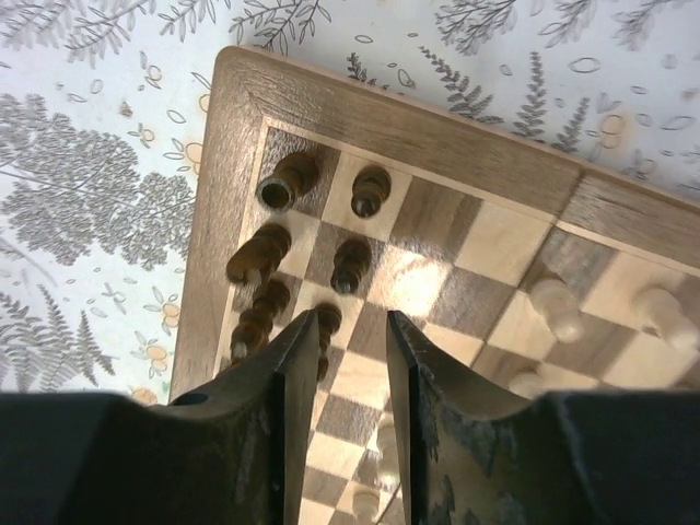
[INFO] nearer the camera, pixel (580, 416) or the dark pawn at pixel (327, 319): pixel (580, 416)
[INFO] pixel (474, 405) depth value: 6.9 cm
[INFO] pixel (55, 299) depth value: 25.4 cm
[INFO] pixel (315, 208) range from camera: 17.9 cm
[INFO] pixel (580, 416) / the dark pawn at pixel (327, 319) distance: 16.4 cm
